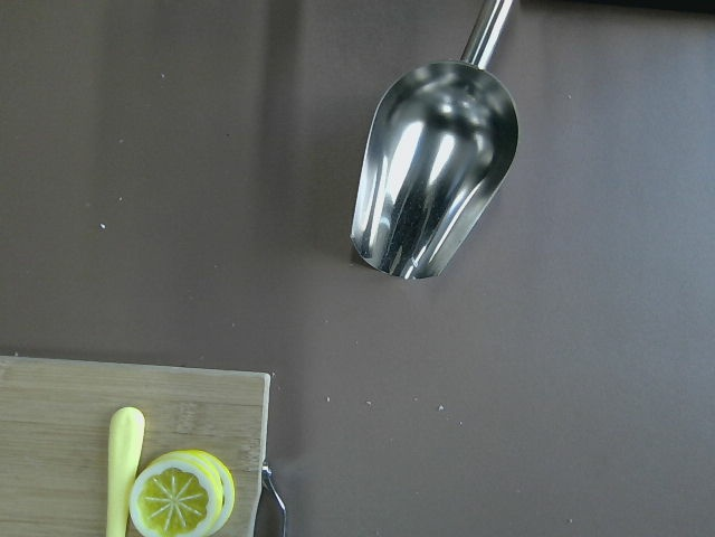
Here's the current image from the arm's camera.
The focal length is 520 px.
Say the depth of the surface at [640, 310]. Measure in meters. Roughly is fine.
The camera is 0.38 m from the surface at [640, 310].
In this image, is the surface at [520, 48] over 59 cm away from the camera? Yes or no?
no
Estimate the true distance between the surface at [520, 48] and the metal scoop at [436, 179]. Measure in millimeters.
~127 mm
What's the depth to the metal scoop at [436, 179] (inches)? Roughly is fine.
Estimated at 14 in.
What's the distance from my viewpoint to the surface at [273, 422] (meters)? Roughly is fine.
Somewhere near 0.37 m.
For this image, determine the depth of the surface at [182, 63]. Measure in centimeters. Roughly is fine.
Maybe 38 cm.
